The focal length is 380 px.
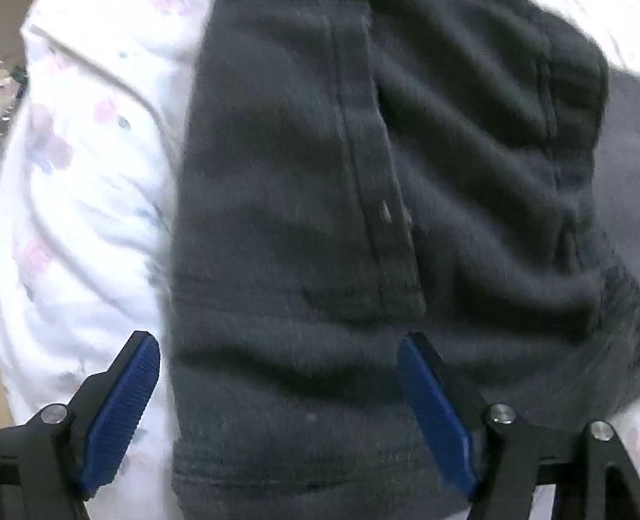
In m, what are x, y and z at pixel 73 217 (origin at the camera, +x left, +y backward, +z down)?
(0.120, -0.158, -0.020)

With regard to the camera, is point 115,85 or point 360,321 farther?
point 115,85

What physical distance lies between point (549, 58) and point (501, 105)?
4.6 centimetres

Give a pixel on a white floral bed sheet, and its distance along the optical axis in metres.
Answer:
(77, 186), 0.163 metres

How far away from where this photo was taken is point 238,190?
15.0 cm

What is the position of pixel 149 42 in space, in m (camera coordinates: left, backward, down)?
(0.110, -0.204, -0.144)

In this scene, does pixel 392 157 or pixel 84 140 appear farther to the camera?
pixel 84 140

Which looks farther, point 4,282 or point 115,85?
point 115,85

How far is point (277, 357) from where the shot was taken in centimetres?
13.8

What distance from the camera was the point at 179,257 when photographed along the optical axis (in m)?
0.15

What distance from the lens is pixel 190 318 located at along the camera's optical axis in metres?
0.14

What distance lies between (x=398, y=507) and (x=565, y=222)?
14.7cm

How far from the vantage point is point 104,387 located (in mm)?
76

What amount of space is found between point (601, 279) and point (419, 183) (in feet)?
0.39

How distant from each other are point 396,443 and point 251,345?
70 millimetres

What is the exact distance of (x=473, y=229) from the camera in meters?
0.15

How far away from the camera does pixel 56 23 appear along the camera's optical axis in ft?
0.63

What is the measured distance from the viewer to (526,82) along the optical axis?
0.523ft
